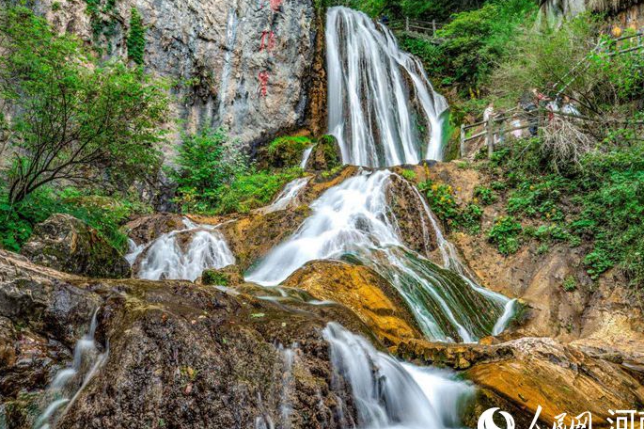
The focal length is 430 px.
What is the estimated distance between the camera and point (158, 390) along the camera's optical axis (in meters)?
3.64

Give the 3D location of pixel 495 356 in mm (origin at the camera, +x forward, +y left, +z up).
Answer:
(5084, -2019, -1645)

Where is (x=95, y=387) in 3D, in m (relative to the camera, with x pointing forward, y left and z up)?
(3.67, 1.94, -1.48)

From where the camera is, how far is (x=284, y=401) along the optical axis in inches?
156

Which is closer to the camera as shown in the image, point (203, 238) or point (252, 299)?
point (252, 299)

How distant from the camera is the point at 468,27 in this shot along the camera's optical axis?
23946 mm

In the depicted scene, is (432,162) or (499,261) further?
(432,162)

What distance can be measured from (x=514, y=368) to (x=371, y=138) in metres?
15.0

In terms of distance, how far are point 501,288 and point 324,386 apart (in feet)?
24.6

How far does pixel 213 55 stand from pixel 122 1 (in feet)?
12.1

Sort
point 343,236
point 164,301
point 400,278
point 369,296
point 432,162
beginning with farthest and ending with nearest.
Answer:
1. point 432,162
2. point 343,236
3. point 400,278
4. point 369,296
5. point 164,301

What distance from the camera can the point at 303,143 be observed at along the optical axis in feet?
58.3

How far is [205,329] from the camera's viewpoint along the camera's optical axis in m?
4.19

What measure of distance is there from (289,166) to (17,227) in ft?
36.3

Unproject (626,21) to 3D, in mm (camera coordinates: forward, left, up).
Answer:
(17486, -12099, 7679)

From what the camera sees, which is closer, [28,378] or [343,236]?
[28,378]

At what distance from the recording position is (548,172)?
1205 cm

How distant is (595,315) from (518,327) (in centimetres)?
176

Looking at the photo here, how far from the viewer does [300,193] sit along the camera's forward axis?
12.5 meters

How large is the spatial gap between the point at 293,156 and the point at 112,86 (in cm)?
1066

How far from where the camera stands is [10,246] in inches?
253

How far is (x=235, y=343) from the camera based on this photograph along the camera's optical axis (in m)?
4.21

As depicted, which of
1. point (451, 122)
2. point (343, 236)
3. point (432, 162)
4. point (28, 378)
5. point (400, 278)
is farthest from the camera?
point (451, 122)
